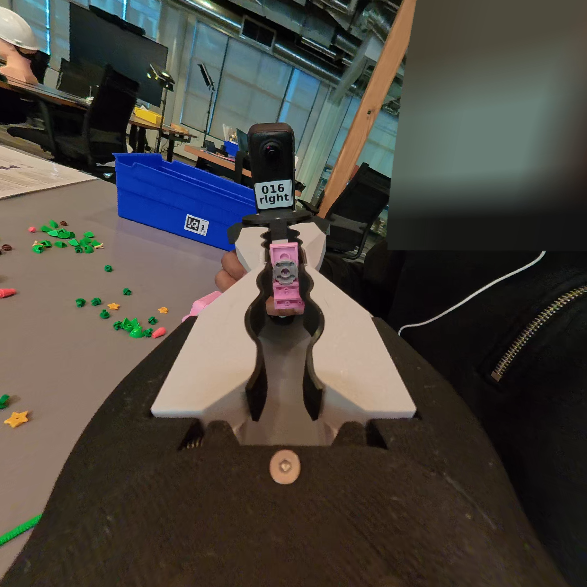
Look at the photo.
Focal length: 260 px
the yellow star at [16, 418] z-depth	15.3 centimeters
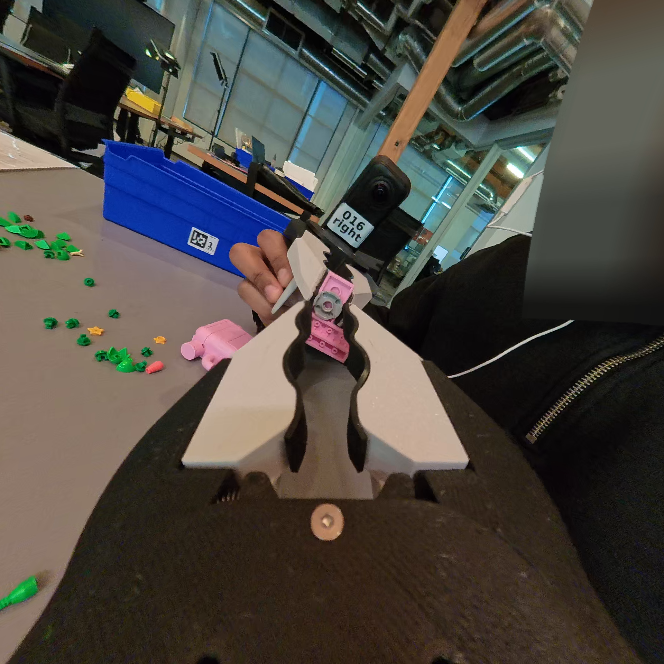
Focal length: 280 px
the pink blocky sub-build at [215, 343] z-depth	25.8 centimeters
